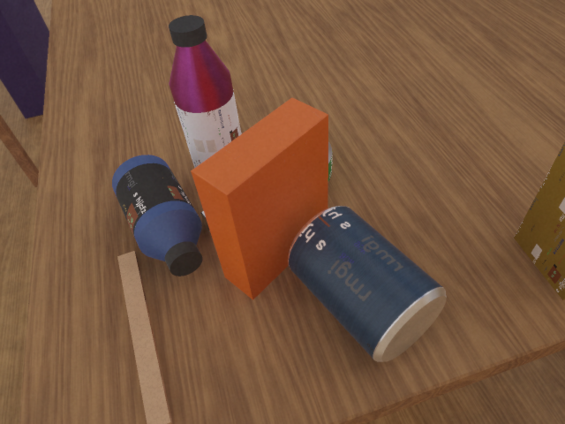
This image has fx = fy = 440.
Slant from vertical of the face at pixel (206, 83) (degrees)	24
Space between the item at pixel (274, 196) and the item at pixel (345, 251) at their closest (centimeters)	1.3
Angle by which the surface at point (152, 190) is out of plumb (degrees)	86
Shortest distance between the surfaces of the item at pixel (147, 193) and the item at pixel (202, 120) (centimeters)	2.5
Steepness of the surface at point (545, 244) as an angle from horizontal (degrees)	90
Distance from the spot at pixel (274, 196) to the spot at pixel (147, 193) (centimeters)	13.7
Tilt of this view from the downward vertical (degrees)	41
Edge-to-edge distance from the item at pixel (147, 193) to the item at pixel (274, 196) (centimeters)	1.6
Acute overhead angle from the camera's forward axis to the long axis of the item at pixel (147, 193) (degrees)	25
